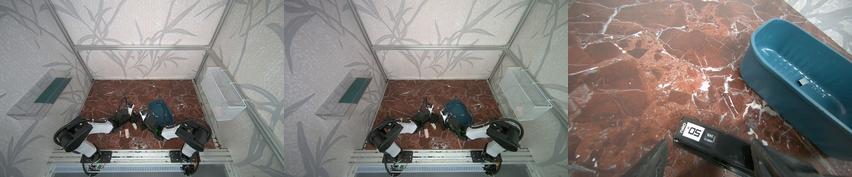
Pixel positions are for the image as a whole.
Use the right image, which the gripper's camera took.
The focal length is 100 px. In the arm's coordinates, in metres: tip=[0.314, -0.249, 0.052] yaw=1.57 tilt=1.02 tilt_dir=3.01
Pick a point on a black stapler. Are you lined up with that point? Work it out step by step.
Black stapler: at (721, 147)
Spot straight below the gripper: (707, 145)
Gap right in the image ~ 0.014 m
Gap up in the image ~ -0.001 m
Image right, in the arm's axes = (cos(yaw), sin(yaw)) = (cos(1.57), sin(1.57)) = (0.001, 1.000)
Image up, in the arm's axes = (-sin(yaw), cos(yaw)) = (-1.000, 0.001)
Move = gap right * image right + gap up * image up = 0.014 * (0.001, 1.000) + (-0.001) * (-1.000, 0.001) = (0.001, 0.014) m
New position = tip + move = (0.314, -0.249) + (0.001, 0.014) = (0.315, -0.235) m
Length of the move = sqrt(0.001**2 + 0.014**2) = 0.014 m
Lined up (within 0.02 m)? 0.014 < 0.02, so yes
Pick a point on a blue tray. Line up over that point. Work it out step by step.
Blue tray: at (759, 73)
Spot straight below the gripper: (707, 145)
Gap right in the image ~ 0.077 m
Gap up in the image ~ 0.088 m
Image right, in the arm's axes = (cos(yaw), sin(yaw)) = (cos(1.57), sin(1.57)) = (0.001, 1.000)
Image up, in the arm's axes = (-sin(yaw), cos(yaw)) = (-1.000, 0.001)
Move = gap right * image right + gap up * image up = 0.077 * (0.001, 1.000) + 0.088 * (-1.000, 0.001) = (-0.088, 0.077) m
New position = tip + move = (0.314, -0.249) + (-0.088, 0.077) = (0.226, -0.172) m
Length of the move = sqrt((-0.088)**2 + 0.077**2) = 0.117 m
Lined up before moving (within 0.02 m)? 0.117 >= 0.02, so no
